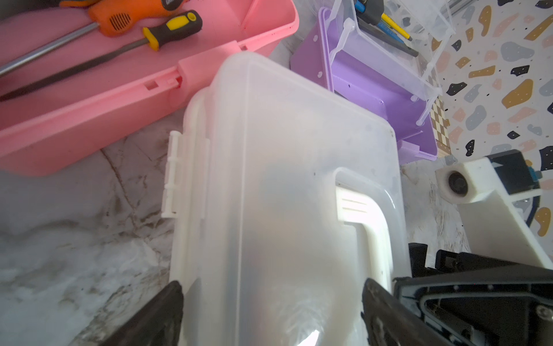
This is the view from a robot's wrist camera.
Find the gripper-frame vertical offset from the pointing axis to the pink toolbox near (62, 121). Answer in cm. Go 7 cm up.
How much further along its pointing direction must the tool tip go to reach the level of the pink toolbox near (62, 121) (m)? 0.03 m.
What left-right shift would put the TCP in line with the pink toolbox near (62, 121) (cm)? 10 cm to the left, approximately.
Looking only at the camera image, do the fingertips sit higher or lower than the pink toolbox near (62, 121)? The fingertips are lower in the camera image.
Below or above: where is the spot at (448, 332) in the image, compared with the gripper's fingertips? The spot at (448, 332) appears below the gripper's fingertips in the image.
